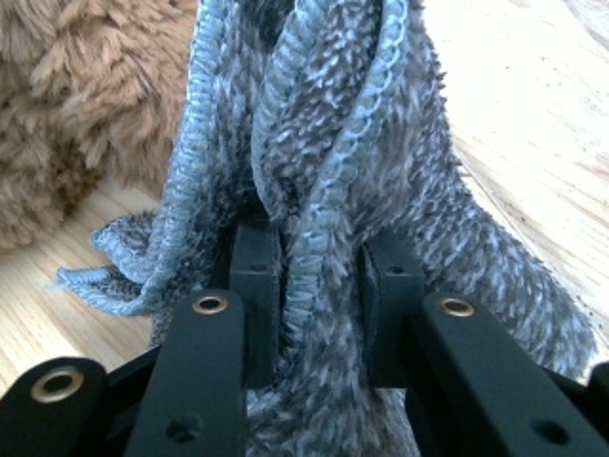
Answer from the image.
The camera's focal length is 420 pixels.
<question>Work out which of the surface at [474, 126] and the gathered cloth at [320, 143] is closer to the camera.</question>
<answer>the gathered cloth at [320, 143]</answer>
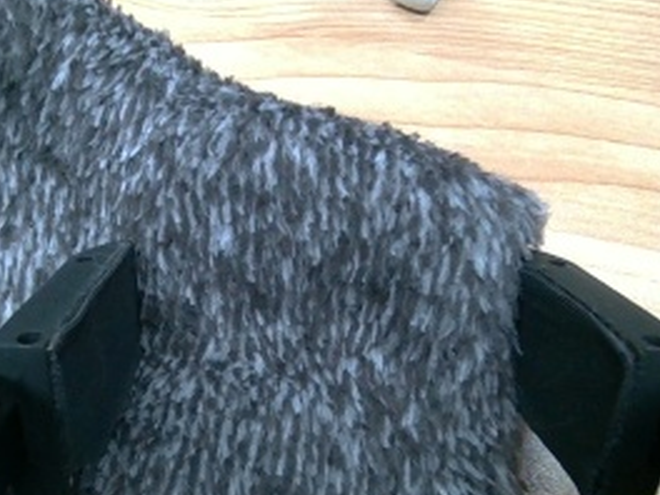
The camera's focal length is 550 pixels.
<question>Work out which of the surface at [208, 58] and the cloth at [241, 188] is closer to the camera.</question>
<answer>the cloth at [241, 188]</answer>
